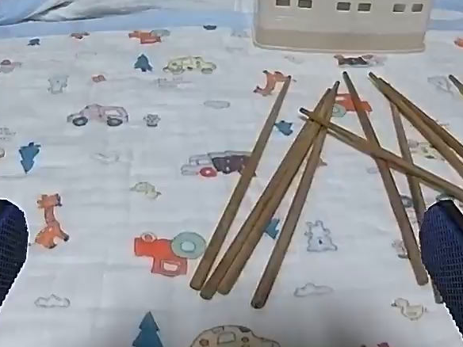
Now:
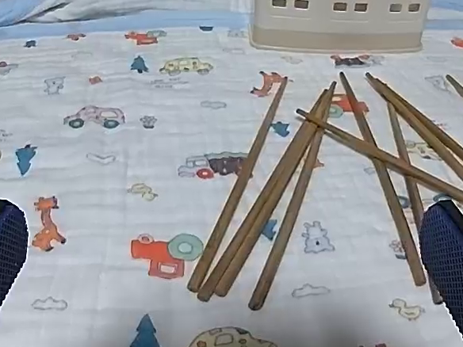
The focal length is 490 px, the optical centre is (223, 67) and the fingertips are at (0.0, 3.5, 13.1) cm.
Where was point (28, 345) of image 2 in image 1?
[31, 343]
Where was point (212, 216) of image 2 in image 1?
[215, 215]
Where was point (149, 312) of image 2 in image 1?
[151, 310]
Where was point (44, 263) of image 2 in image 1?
[47, 261]
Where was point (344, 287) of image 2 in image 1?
[347, 287]
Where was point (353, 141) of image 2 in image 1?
[357, 140]
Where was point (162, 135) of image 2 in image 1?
[165, 135]
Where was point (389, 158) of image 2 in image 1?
[392, 158]
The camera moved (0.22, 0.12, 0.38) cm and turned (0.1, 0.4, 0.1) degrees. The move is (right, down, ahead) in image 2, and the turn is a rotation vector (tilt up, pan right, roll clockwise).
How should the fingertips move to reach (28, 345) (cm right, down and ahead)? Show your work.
Match in image 1: (31, 343)
Lens distortion: too large to triangulate
Depth ≈ 22.5 cm
Right of the camera ≈ -10.9 cm
Down from the camera ≈ 15.5 cm
Offset = (right, down, depth) - fingertips = (-10.9, 15.5, 22.5) - (0.0, 3.5, 13.1) = (-10.9, 12.0, 9.4) cm
Would closing now pinch that exact spot? no
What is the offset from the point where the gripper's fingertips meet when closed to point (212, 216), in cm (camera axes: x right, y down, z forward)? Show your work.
Match in image 1: (215, 215)
Lens distortion: small
Corrected for the turn = (215, 215) rotated by (-0.1, -0.4, -0.1) degrees = (212, 216)
Disparity in x = 212 - 212 = 0 px, too small to triangulate
Depth ≈ 31.9 cm
Right of the camera ≈ -0.8 cm
Down from the camera ≈ 10.0 cm
Offset = (right, down, depth) - fingertips = (-0.8, 10.0, 31.9) - (0.0, 3.5, 13.1) = (-0.8, 6.5, 18.8) cm
Would closing now pinch that exact spot? no
